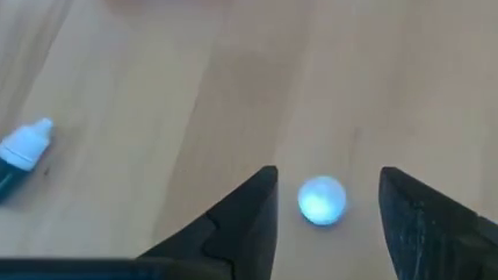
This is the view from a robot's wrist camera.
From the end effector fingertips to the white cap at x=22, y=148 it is 15.7 centimetres.
